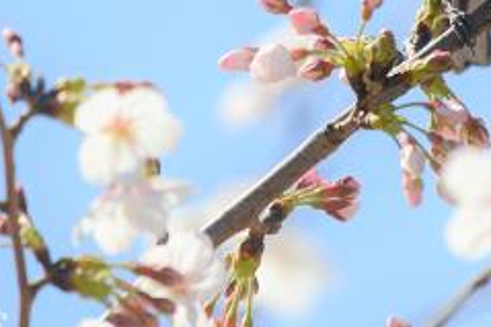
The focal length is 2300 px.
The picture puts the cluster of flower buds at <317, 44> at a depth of 91cm.
